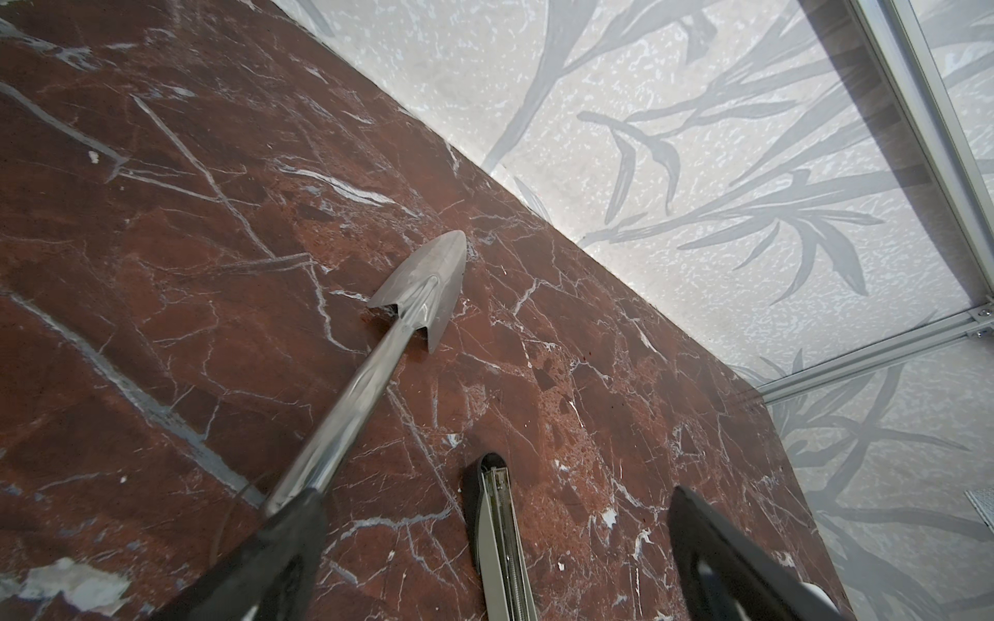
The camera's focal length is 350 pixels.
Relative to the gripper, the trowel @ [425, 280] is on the left.
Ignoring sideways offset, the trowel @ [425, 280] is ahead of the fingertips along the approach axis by 20.8 cm.
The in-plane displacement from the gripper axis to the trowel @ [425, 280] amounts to 5.5 cm to the left and 2.2 cm down.
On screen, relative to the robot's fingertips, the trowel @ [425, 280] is higher.
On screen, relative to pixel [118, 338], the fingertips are lower.
